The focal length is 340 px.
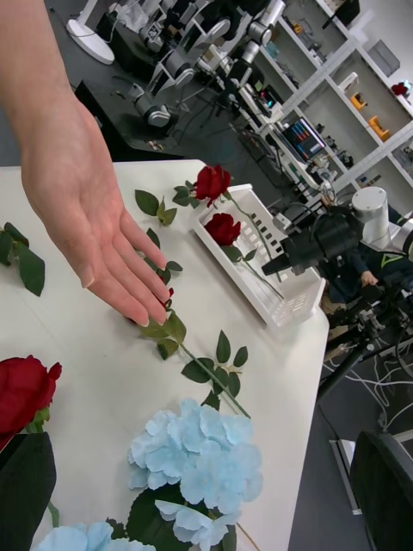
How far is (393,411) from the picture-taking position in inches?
124.32

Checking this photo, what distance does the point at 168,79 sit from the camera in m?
2.228

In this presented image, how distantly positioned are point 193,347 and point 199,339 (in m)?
0.027

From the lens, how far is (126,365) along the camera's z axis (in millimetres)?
480

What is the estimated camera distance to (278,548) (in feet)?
1.589

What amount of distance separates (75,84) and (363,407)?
3466 millimetres

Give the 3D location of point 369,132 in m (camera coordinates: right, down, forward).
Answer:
(2.629, -2.291, 5.334)

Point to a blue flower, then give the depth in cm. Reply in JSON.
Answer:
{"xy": [203, 460], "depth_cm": 36.3}

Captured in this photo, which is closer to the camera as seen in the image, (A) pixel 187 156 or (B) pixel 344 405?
(B) pixel 344 405

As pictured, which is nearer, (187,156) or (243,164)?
(187,156)

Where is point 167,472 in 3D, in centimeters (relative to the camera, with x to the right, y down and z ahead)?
(-4.0, 21.1, 35.9)

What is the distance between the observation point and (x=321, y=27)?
5.351 meters

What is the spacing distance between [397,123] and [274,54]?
2372 mm

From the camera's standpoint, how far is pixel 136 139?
2274mm

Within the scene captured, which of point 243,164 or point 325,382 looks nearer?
point 325,382

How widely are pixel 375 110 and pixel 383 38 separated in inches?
38.87

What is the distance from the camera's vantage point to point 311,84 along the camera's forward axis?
5.516 m

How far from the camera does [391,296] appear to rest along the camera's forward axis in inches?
44.64
